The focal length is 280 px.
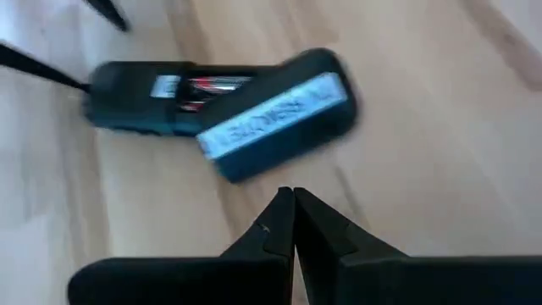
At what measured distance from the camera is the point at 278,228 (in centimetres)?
7.0

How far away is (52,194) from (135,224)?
70 mm

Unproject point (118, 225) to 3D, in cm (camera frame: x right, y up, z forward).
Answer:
(-8.3, -4.0, 15.0)

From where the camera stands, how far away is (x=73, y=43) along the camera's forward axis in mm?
205

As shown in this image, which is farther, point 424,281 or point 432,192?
point 432,192

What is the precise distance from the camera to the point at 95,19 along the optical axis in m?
0.204

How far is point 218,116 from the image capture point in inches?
4.90

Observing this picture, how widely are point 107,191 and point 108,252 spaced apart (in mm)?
35

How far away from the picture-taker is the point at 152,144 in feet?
0.520

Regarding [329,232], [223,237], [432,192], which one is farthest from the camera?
[223,237]

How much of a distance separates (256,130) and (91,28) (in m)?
0.172

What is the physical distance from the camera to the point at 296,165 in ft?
0.429

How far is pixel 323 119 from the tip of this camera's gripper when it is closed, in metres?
0.038

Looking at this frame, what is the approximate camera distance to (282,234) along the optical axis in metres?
0.067

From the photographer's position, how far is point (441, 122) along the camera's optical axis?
11.7 cm

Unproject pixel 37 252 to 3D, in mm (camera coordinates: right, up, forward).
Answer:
(-137, -59, 162)

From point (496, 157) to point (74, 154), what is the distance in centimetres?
22.4

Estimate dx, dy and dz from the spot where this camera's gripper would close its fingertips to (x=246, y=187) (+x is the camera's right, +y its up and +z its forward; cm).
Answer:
(-2.2, 0.2, 2.6)

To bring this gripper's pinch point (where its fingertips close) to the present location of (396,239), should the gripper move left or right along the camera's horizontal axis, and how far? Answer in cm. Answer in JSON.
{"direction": "right", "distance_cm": 4.1}

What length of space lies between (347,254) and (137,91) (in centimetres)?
13.5

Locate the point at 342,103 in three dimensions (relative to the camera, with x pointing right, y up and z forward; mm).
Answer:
(31, 21, 118)

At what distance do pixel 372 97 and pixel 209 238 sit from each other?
4.03 inches

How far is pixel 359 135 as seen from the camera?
0.125m

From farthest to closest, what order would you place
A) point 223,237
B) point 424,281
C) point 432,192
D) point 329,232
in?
point 223,237, point 432,192, point 329,232, point 424,281

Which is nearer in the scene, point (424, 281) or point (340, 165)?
point (424, 281)

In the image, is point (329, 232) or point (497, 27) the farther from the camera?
point (497, 27)

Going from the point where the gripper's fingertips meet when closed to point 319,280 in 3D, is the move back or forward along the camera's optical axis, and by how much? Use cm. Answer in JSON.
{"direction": "back", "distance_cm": 3.6}
